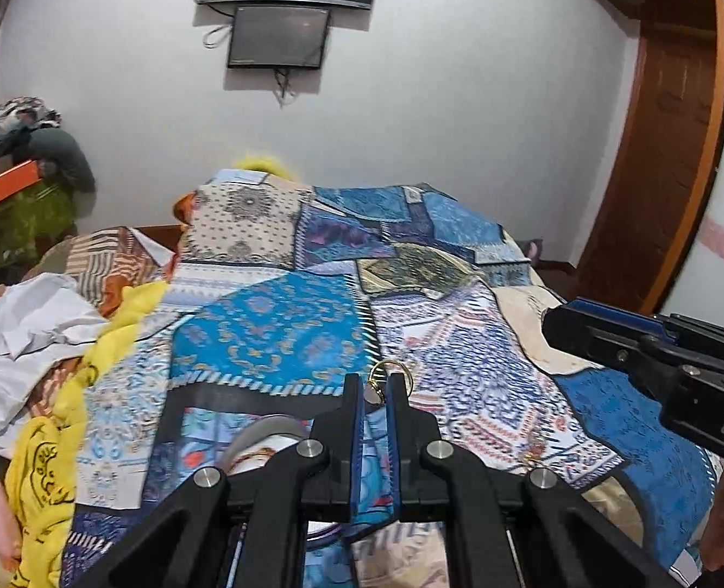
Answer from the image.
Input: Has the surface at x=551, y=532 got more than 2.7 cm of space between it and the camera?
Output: yes
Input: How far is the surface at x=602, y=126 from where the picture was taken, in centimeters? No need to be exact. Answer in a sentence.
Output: From where the picture was taken, the surface at x=602, y=126 is about 155 cm away.
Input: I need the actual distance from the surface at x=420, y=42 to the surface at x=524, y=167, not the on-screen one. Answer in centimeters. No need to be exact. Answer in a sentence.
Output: The surface at x=420, y=42 and the surface at x=524, y=167 sit about 91 cm from each other.
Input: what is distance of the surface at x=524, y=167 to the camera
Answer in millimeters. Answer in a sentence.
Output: Seen from the camera, the surface at x=524, y=167 lies at a depth of 1649 mm.
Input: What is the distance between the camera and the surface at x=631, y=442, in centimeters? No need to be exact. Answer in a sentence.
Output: The range from the camera to the surface at x=631, y=442 is 22 cm.
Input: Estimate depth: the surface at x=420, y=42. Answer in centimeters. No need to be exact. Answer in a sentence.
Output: The camera sees the surface at x=420, y=42 at a depth of 119 cm.
